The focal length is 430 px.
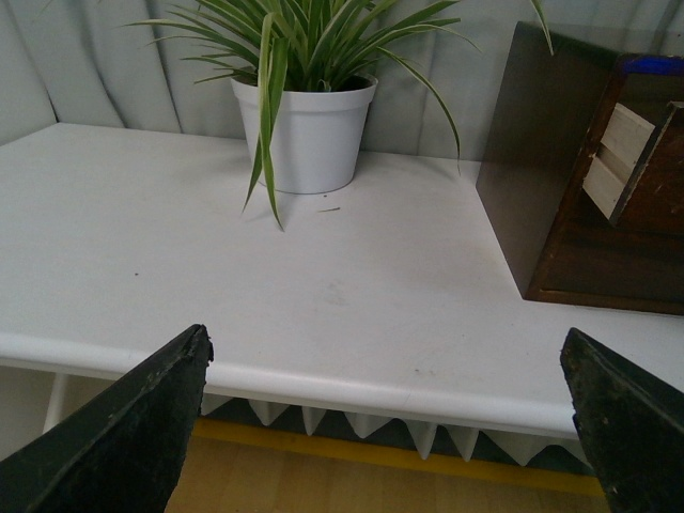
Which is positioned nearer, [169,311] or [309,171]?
[169,311]

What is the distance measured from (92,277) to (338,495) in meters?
0.858

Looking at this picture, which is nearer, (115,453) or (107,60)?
(115,453)

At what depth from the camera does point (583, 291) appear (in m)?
0.384

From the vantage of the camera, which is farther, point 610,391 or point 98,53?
point 98,53

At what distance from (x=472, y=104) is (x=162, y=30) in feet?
1.568

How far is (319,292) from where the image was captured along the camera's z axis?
395 mm

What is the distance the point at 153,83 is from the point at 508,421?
27.69 inches

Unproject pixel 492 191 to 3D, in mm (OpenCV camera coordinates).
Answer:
(188, -88, 532)

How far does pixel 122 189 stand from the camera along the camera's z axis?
1.820 feet

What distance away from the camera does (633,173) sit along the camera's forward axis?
27.1 cm

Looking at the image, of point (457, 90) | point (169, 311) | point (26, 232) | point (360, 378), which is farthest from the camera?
point (457, 90)

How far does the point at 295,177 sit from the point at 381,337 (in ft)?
0.898

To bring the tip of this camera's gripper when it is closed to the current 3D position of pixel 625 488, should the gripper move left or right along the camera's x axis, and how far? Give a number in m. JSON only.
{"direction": "right", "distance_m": 0.043}

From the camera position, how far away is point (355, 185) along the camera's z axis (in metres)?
0.598

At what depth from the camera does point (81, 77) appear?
696 mm

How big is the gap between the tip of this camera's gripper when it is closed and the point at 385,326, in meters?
0.263

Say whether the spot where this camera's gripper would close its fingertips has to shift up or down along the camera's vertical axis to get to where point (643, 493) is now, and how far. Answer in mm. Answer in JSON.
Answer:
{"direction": "down", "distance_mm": 23}

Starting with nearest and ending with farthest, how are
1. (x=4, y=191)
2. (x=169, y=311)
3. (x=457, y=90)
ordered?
(x=169, y=311), (x=4, y=191), (x=457, y=90)

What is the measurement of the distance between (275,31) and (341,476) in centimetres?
99.0

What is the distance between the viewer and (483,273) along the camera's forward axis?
0.434 m

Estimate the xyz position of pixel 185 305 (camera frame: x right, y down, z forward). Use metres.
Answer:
(-0.137, 0.037, 0.373)

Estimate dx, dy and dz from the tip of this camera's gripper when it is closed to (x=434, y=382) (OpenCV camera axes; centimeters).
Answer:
(5.8, 6.9, 21.1)

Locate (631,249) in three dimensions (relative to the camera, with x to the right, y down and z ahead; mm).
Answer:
(243, -11, 356)

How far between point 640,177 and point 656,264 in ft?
0.450

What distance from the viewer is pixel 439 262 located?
1.470 feet

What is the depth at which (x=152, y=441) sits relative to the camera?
2.98 inches
